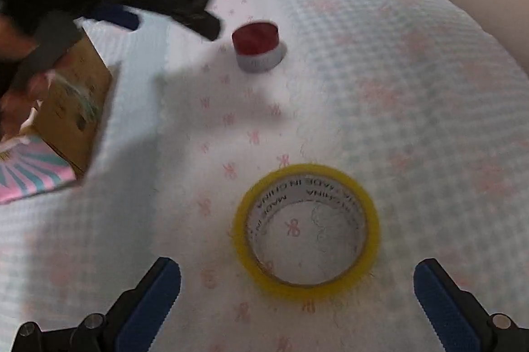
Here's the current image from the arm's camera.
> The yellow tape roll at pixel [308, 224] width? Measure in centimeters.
around 9.3 cm
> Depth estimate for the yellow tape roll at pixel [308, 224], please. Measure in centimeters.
around 20.9 cm
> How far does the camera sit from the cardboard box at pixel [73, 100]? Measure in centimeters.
around 23.1 cm
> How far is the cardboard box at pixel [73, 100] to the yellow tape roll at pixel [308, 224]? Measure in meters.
around 0.294 m
